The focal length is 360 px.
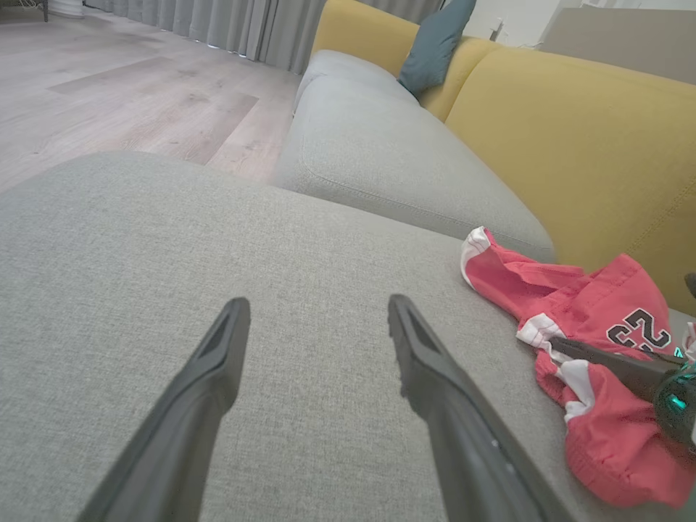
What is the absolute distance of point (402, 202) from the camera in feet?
2.058

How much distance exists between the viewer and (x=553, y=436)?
0.237 meters

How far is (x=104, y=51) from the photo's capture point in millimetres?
1947

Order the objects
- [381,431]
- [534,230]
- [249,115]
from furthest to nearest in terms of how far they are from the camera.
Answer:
[249,115] → [534,230] → [381,431]

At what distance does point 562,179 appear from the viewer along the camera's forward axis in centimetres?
82.7

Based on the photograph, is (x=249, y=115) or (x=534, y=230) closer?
(x=534, y=230)

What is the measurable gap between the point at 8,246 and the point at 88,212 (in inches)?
2.55

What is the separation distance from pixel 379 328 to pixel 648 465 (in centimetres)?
16.9

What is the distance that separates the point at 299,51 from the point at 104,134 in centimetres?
262.0

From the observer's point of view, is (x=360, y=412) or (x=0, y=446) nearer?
(x=0, y=446)

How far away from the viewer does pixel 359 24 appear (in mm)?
2459

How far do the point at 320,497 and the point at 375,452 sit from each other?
0.040m

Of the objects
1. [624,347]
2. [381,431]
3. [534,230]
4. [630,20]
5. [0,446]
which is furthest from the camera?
[630,20]

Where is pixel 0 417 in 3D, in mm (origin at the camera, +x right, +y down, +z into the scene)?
(-156, 71, 138)

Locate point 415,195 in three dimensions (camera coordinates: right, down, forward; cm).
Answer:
(11.7, -11.5, 64.3)

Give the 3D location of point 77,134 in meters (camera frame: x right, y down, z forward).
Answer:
(-0.892, -0.422, 1.098)

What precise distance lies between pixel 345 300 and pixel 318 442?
115 millimetres

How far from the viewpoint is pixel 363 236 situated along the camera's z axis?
379 mm

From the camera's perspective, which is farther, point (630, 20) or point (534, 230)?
point (630, 20)

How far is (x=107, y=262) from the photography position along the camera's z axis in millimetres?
230

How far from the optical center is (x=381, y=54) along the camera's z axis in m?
2.525

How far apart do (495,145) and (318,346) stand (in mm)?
1101

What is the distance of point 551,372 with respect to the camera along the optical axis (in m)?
0.264
